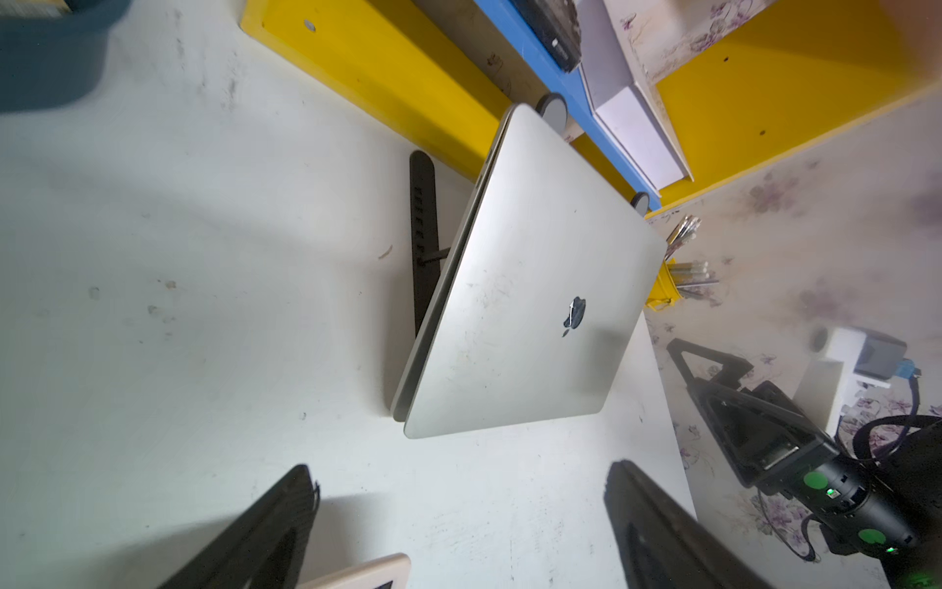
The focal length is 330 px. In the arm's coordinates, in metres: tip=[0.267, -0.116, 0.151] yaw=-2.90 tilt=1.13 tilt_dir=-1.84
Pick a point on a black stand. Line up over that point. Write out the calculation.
Black stand: at (427, 254)
Going straight down, the gripper lands at: (282, 467)
Error right in the image ≈ 0.087 m
Error up in the image ≈ 0.165 m
Image right, in the arm's axes = (cos(yaw), sin(yaw)) = (cos(-2.90), sin(-2.90)) = (-0.971, -0.239)
Image up, in the arm's axes = (-sin(yaw), cos(yaw)) = (0.239, -0.971)
Move = error right * image right + error up * image up = 0.087 * (-0.971, -0.239) + 0.165 * (0.239, -0.971) = (-0.045, -0.181) m
New position = tip + move = (0.267, -0.116) + (-0.045, -0.181) = (0.222, -0.297) m
Distance to move = sqrt((-0.045)^2 + (-0.181)^2) = 0.187 m
Lined up already (within 0.02 m)? 0.187 >= 0.02, so no
